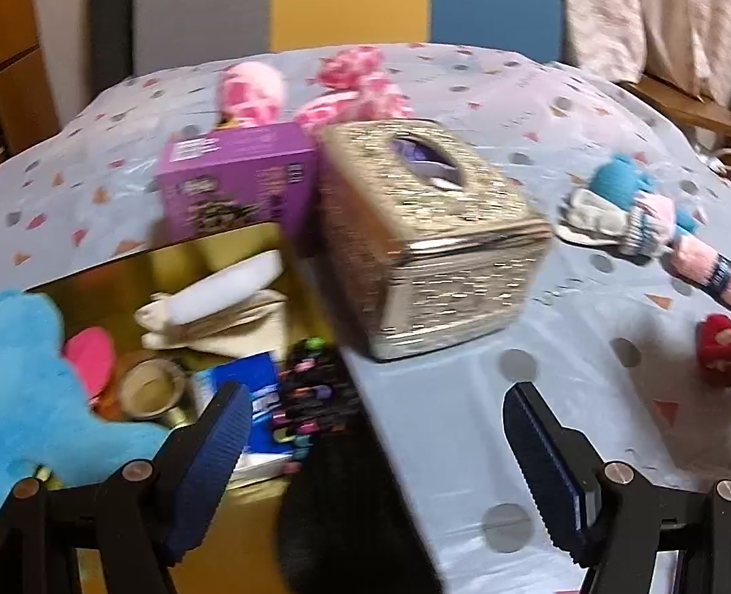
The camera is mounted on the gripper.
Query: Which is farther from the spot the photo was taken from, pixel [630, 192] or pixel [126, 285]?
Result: pixel [630, 192]
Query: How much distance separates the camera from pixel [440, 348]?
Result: 0.290 m
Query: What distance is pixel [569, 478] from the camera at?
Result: 0.071 m
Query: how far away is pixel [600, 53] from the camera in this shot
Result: 0.870 m
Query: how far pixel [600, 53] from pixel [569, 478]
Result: 1.222 m
